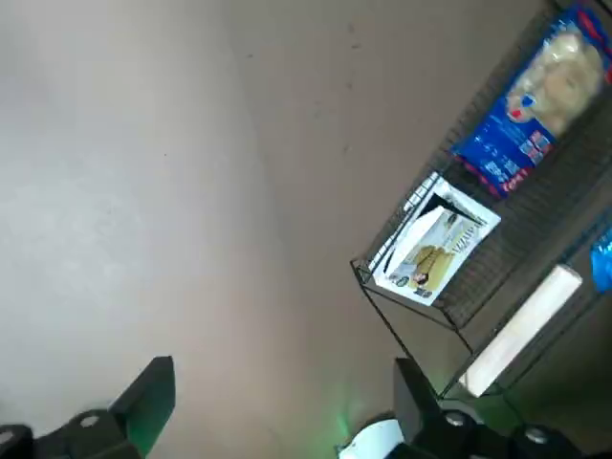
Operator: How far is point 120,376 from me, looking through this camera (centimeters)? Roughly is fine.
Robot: 58 centimeters
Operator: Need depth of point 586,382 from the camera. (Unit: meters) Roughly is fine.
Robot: 0.68 meters
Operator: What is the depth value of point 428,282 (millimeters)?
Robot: 496 millimeters
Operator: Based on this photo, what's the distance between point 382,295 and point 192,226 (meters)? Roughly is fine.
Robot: 0.30 meters
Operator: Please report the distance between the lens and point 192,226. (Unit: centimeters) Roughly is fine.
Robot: 49 centimeters
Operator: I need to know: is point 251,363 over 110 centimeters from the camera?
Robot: Nope
